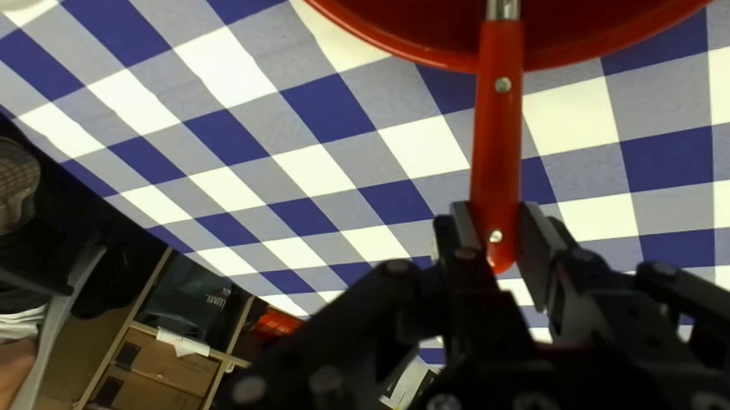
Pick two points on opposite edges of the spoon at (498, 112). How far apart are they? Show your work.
Physical size ≈ 1.5 cm
Endpoints: (475, 112), (521, 113)
Size in the image = √((521 − 475)² + (113 − 112)²) = 46 px
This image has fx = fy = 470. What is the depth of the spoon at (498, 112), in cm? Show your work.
Distance = focal length × physical size / size in the image = 470 × 1.5 / 46 = 15.3 cm
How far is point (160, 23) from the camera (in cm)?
24.5
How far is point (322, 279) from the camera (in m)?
0.435
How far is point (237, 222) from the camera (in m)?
0.386
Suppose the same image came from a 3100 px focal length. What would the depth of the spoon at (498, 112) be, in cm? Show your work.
Distance = focal length × physical size / size in the image = 3100 × 1.5 / 46 = 101.1 cm
